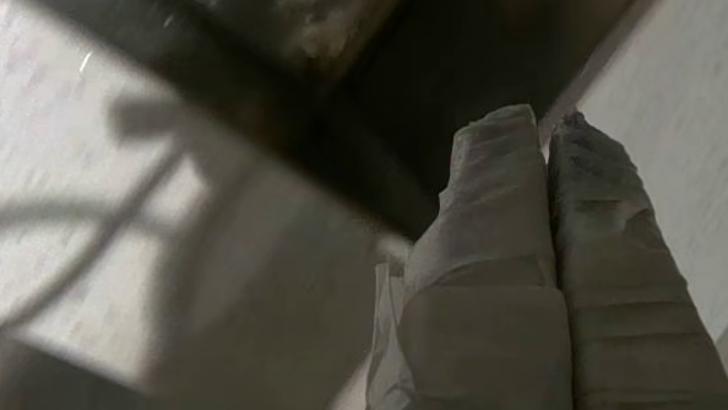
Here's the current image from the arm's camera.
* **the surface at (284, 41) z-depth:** 49.0 cm
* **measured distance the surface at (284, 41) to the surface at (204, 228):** 22.1 cm
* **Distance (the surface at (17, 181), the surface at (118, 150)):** 3.2 cm
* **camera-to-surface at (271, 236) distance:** 30.7 cm
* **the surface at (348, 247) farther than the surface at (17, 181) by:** 4.4 cm
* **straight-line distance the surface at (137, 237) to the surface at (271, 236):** 4.7 cm
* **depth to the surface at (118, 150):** 27.9 cm
